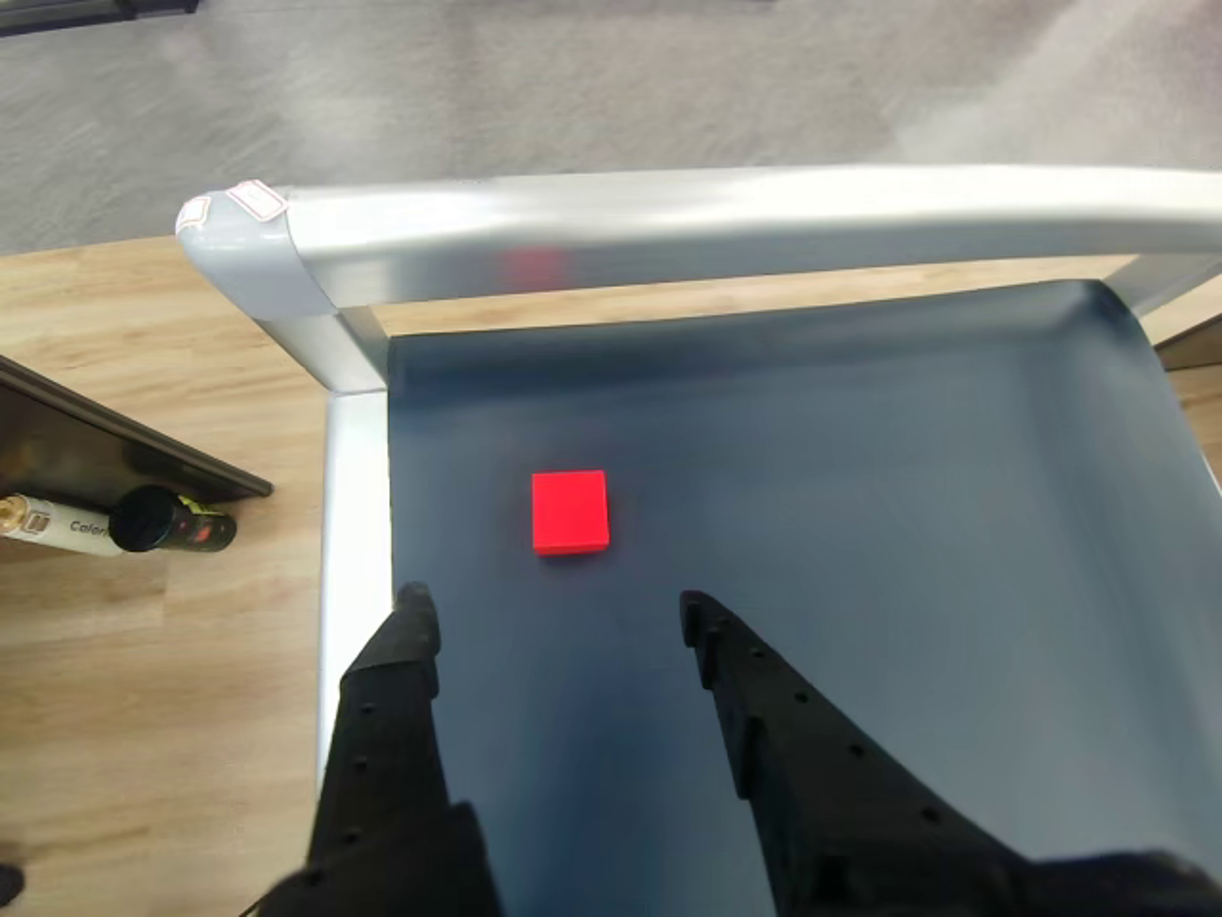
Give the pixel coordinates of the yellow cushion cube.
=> The camera can't see the yellow cushion cube from here.
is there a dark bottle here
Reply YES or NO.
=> YES
